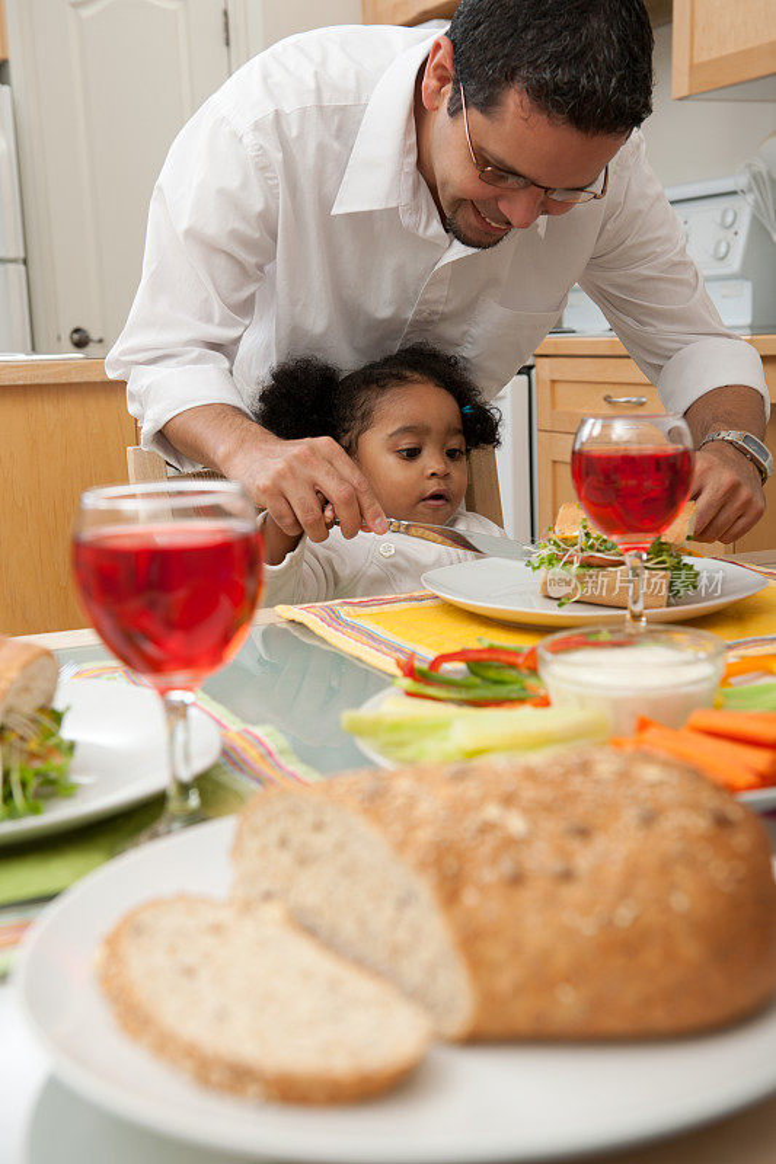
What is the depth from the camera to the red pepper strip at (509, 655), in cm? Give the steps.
Edge pixels: (481, 652), (537, 654)
Physical size across the view ≈ 4.5 cm
Size in the image = √((537 - 481)² + (654 - 652)²) = 56 px
Focal length ≈ 1150 px
Distance from the camera = focal length × physical size / size in the image = 1150 × 4.5 / 56 = 92.4 cm
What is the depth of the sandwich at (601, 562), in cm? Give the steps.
Edge pixels: (527, 565), (695, 567)
Physical size across the view ≈ 17.6 cm
Size in the image = √((695 - 527)² + (567 - 565)²) = 168 px
Distance from the camera = focal length × physical size / size in the image = 1150 × 17.6 / 168 = 120.5 cm
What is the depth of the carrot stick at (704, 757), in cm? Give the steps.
Edge pixels: (631, 738), (775, 779)
Physical size across the view ≈ 8.2 cm
Size in the image = √((775 - 631)² + (779 - 738)²) = 150 px
Distance from the camera = focal length × physical size / size in the image = 1150 × 8.2 / 150 = 62.9 cm
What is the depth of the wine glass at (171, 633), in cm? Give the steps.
Edge pixels: (166, 481), (166, 832)
Physical size across the view ≈ 17.8 cm
Size in the image = 832 - 481 = 351 px
Distance from the camera = focal length × physical size / size in the image = 1150 × 17.8 / 351 = 58.3 cm
